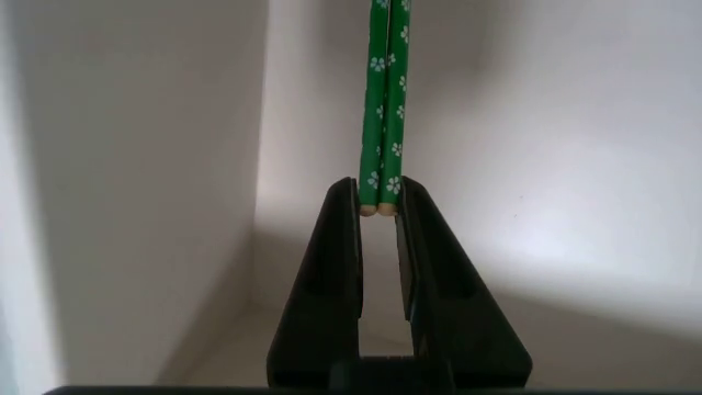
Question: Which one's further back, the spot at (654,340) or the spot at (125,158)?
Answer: The spot at (654,340).

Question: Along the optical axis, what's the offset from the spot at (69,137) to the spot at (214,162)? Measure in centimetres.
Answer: 7.2 cm.

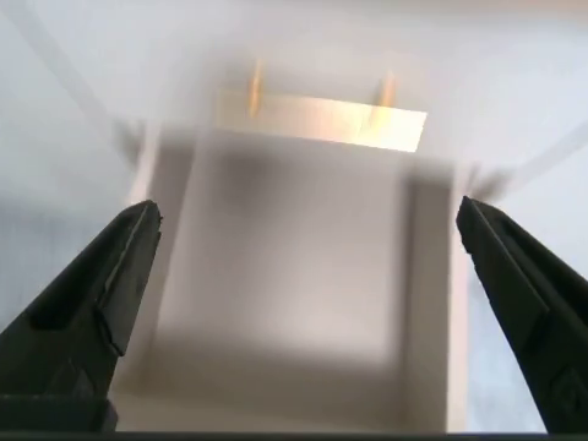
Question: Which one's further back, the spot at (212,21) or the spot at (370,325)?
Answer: The spot at (370,325).

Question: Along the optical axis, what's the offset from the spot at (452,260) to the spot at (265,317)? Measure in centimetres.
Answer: 10.6 cm.

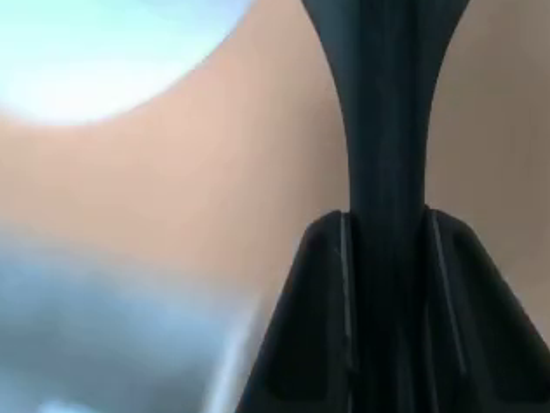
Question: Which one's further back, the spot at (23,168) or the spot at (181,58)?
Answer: The spot at (23,168).

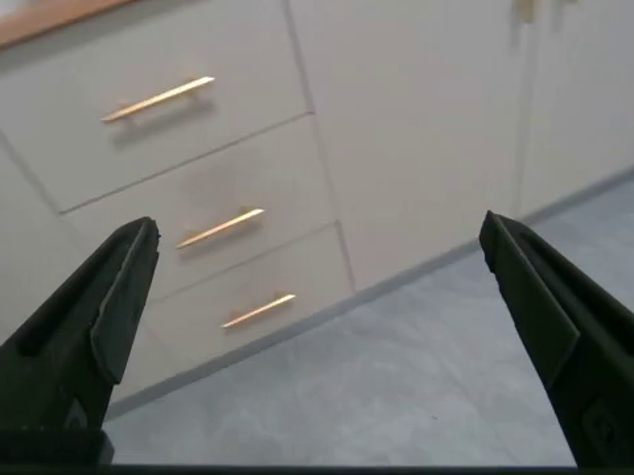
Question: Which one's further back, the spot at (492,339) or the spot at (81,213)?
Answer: The spot at (492,339).

